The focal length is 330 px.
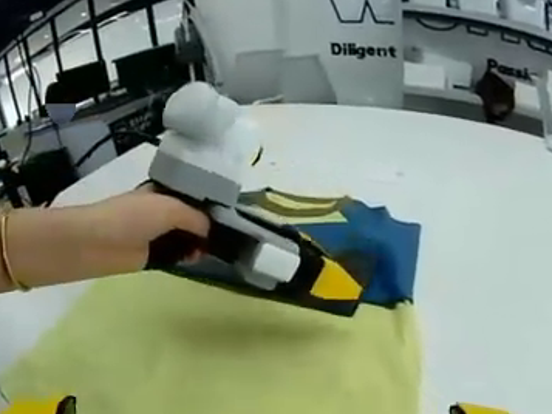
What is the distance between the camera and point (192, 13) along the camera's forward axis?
2266 millimetres

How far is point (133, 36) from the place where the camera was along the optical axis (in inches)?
132.40

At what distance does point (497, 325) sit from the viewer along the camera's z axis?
0.24 meters

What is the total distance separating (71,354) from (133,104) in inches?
89.50

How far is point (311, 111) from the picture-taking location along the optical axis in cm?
101.1

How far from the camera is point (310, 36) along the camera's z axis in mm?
2449

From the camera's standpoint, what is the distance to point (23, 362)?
0.23 m

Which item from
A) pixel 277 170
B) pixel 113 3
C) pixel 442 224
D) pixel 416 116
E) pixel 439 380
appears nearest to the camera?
pixel 439 380

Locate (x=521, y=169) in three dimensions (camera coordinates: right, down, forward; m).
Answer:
(0.540, -0.107, 0.568)

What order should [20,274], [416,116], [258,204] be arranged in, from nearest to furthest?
1. [20,274]
2. [258,204]
3. [416,116]

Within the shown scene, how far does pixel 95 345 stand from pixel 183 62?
8.659 feet

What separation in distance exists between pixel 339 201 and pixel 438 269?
17.3 centimetres

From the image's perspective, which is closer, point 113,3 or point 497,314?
point 497,314

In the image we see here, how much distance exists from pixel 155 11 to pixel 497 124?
358.7cm

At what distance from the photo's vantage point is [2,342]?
0.26 meters

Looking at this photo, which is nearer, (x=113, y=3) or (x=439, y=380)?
(x=439, y=380)

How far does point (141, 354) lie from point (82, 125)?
230.0 cm

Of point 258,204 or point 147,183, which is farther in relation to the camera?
point 258,204

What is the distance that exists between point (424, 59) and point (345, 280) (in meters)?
2.22

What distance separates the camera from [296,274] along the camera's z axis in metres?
0.24

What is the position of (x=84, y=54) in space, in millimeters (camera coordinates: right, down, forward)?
(-2594, -2265, 3653)

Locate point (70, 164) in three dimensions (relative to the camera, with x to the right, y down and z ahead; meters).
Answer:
(-1.603, -0.395, 2.200)

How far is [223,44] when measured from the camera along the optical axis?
2382 millimetres
